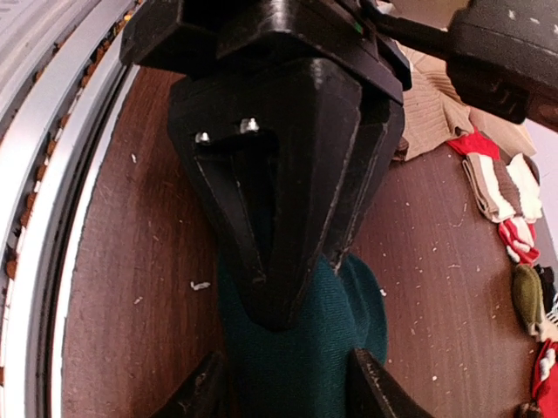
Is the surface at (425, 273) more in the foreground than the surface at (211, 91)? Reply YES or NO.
NO
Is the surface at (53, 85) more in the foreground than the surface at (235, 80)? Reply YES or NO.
NO
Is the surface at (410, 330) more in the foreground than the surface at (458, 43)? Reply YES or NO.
NO
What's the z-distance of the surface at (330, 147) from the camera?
About 69 mm.
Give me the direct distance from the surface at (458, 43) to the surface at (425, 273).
Estimated: 166 mm.
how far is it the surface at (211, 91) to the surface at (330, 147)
Approximately 42 mm.
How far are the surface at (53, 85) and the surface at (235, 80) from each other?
I'd say 116 mm.
